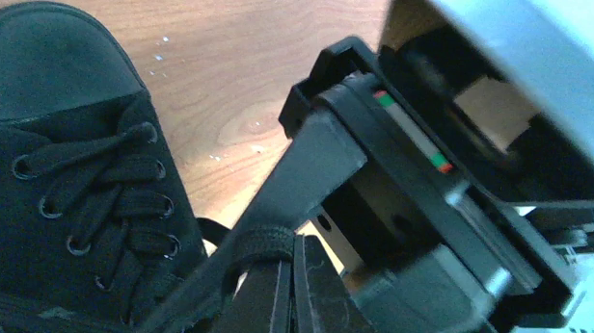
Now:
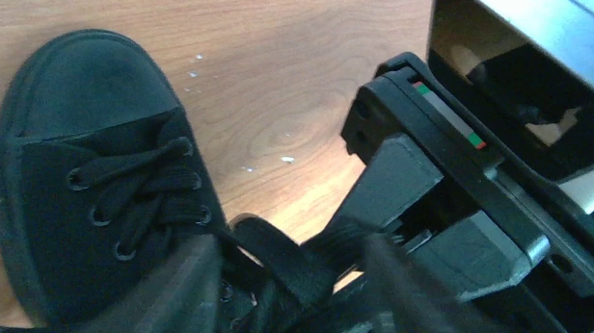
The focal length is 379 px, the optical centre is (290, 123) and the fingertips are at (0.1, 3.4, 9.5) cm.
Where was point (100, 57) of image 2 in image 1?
[54, 33]
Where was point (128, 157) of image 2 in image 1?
[84, 144]
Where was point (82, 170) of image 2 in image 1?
[30, 158]
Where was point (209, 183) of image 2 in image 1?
[175, 172]
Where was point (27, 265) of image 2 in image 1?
out of view
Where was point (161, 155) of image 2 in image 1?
[121, 142]
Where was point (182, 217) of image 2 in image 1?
[142, 209]
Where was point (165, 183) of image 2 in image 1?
[124, 173]
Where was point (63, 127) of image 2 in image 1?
[8, 109]
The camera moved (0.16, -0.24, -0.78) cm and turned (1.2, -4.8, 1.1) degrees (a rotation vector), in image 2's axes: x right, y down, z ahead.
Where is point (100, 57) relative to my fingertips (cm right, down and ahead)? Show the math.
Same point in image 1: (54, 33)
Lens distortion: small
With the camera's turn undone = (54, 33) rotated by (-1.2, 4.8, -1.1) degrees = (95, 49)
Disparity in y = 49 - 57 = -8 px, too small to triangulate
Depth: about 16.8 cm
Right of the camera = (x - centre x) * depth / focal length = (100 - 290) * 16.8 / 379 = -8.4 cm
Down from the camera = (y - centre y) * depth / focal length = (57 - 123) * 16.8 / 379 = -2.9 cm
Offset = (right, down, depth) - fingertips = (-8.4, -2.9, 16.8) - (0.1, 3.4, 9.5) = (-8.5, -6.3, 7.3) cm
Would the fingertips close on that exact spot? no
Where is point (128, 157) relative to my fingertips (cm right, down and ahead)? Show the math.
Same point in image 1: (84, 144)
Lens distortion: small
With the camera's turn undone = (84, 144) rotated by (-1.2, 4.8, -1.1) degrees = (124, 154)
Disparity in x = 124 - 128 = -4 px, too small to triangulate
Depth: about 15.6 cm
Right of the camera = (x - centre x) * depth / focal length = (128 - 290) * 15.6 / 379 = -6.7 cm
Down from the camera = (y - centre y) * depth / focal length = (157 - 123) * 15.6 / 379 = 1.4 cm
Offset = (right, down, depth) - fingertips = (-6.7, 1.4, 15.6) - (0.1, 3.4, 9.5) = (-6.8, -2.0, 6.1) cm
Would the fingertips close on that exact spot? no
